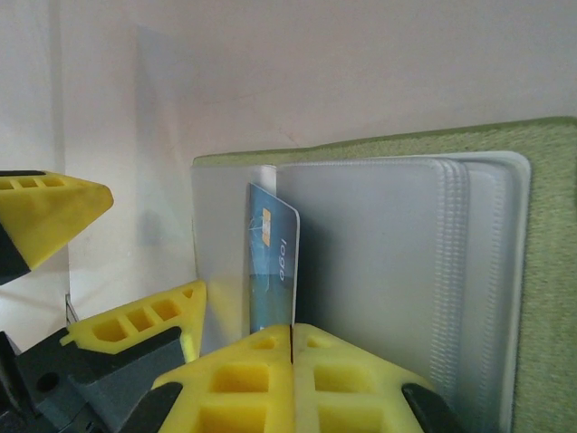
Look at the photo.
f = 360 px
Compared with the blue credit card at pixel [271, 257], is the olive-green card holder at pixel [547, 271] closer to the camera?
Yes
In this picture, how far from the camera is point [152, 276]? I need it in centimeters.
24.9 cm
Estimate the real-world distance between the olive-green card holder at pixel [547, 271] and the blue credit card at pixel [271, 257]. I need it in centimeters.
7.7 cm
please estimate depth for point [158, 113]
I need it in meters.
0.226 m
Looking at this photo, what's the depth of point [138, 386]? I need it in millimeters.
124 mm
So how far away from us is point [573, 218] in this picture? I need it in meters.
0.063 m
